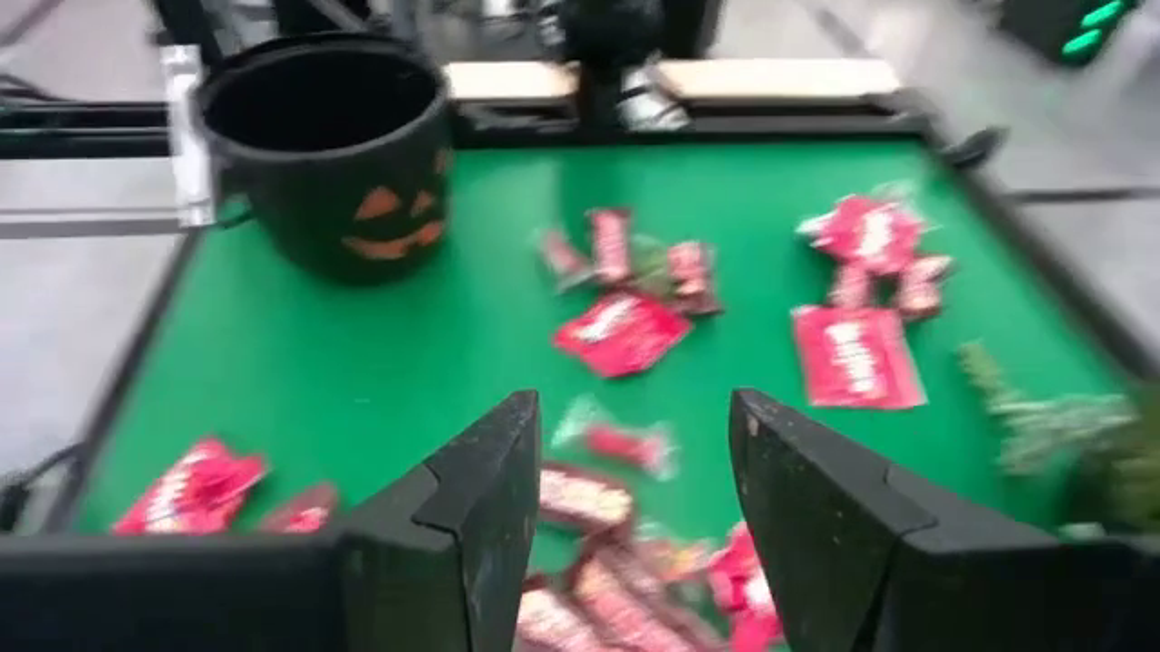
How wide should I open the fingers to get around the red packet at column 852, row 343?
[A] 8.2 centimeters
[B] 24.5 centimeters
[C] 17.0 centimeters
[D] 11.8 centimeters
A

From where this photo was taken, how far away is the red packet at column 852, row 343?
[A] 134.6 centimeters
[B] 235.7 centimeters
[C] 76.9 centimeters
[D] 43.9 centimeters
D

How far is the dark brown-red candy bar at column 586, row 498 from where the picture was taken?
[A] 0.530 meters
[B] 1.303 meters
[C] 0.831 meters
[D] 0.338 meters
D

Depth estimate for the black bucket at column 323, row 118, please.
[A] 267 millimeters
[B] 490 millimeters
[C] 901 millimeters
B

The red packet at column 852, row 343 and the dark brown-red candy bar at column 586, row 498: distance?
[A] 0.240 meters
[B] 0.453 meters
A

